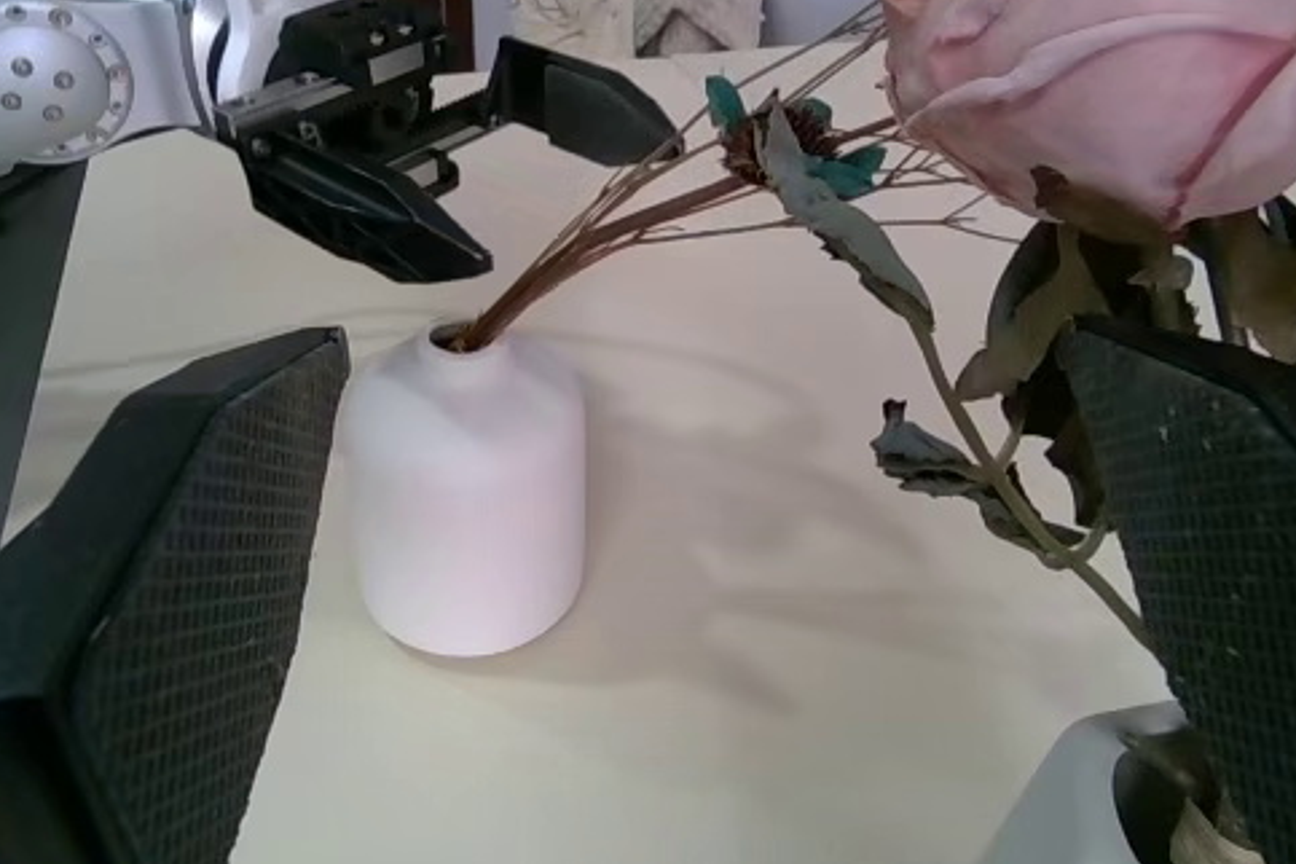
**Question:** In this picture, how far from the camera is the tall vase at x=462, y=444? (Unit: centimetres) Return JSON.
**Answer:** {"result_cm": 30.3}

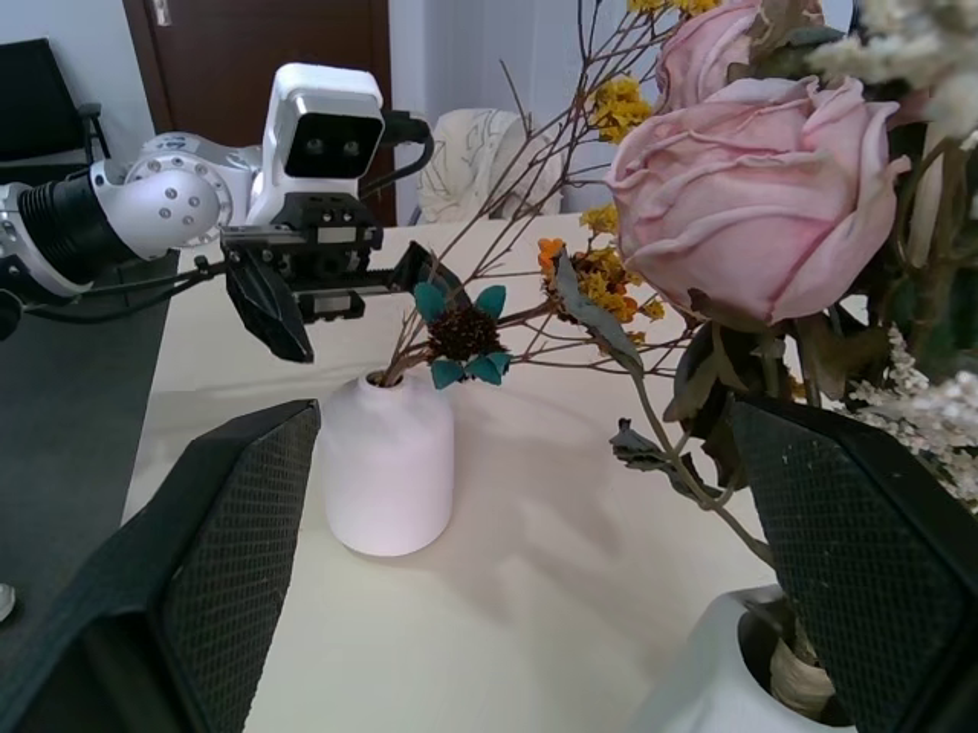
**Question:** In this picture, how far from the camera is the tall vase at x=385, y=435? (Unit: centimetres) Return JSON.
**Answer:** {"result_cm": 30.8}

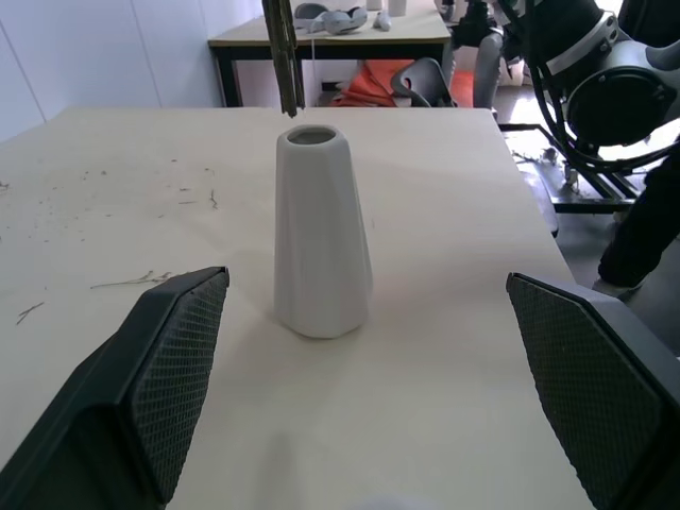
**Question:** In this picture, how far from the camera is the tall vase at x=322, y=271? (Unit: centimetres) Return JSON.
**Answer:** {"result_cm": 26.9}

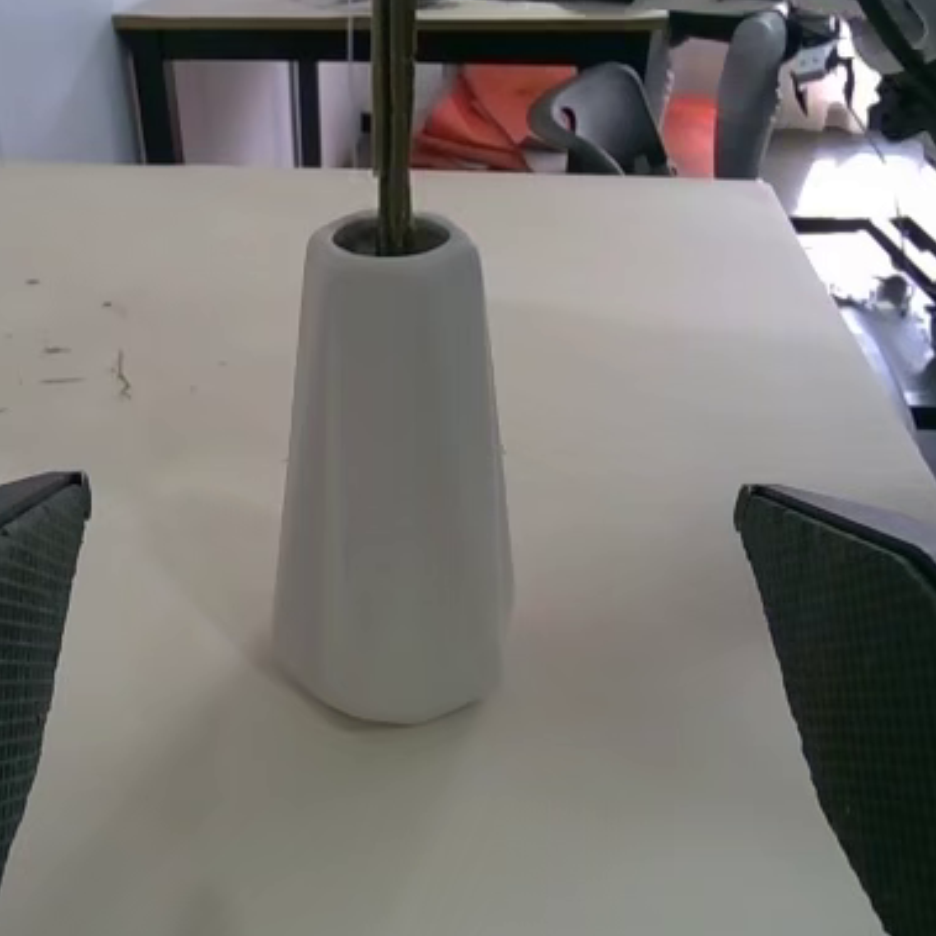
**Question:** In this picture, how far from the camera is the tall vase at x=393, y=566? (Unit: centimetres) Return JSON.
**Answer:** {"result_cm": 26.1}

